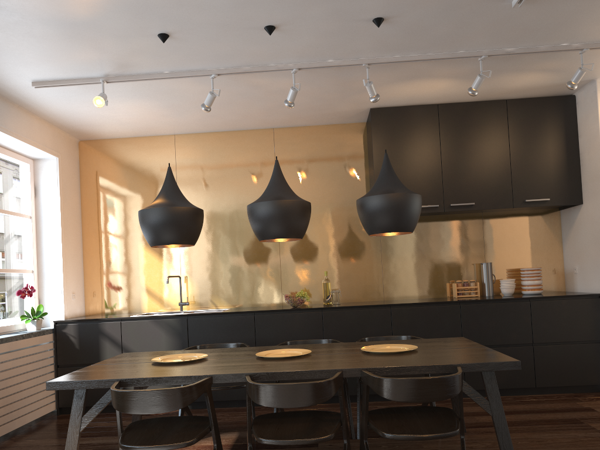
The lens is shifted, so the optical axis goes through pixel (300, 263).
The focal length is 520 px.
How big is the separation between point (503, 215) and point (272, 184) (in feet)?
10.4

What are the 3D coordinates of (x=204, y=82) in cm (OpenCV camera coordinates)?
(-77, -147, 421)

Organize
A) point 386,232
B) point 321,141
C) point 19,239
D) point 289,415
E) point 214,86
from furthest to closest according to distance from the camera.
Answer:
point 19,239
point 321,141
point 214,86
point 386,232
point 289,415

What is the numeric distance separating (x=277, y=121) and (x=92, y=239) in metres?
2.35

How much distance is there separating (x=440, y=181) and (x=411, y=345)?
7.24 feet

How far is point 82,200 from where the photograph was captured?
18.4ft

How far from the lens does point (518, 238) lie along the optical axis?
540 centimetres

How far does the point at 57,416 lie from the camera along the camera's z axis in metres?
4.80

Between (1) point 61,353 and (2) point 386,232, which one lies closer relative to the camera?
(2) point 386,232

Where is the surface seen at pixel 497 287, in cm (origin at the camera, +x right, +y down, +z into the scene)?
(206, 24, 540)

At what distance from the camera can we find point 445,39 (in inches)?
144

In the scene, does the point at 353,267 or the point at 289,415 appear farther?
the point at 353,267

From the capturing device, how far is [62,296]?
5118 millimetres

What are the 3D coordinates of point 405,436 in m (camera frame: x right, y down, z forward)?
(0.50, 0.82, 2.46)

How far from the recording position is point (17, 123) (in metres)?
4.50

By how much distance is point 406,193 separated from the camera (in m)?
3.10

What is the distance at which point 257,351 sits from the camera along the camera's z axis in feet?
11.6

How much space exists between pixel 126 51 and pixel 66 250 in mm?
2431

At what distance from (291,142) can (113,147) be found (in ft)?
6.35

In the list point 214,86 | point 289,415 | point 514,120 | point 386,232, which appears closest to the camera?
point 289,415

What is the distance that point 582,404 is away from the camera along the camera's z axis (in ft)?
14.1

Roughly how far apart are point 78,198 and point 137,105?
4.93ft

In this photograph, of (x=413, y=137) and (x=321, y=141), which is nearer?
(x=413, y=137)
